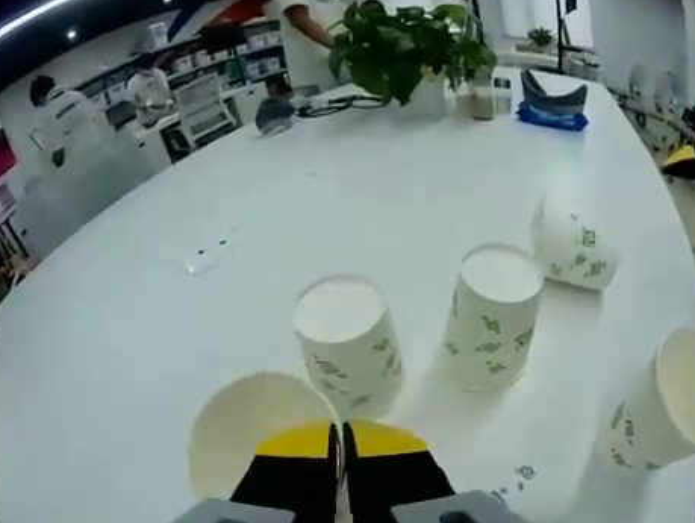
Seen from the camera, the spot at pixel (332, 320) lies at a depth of 0.170 meters.
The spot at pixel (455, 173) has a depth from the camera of 0.460 meters.
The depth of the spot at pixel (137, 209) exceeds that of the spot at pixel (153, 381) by 0.386 meters.
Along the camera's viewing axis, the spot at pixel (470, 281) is 0.174 meters out.
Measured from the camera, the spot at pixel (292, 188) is 0.512 meters away.
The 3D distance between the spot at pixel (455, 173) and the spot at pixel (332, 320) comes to 0.376 meters.
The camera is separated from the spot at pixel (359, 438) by 0.092 meters.
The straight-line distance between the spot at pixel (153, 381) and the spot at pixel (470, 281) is 0.291 meters.
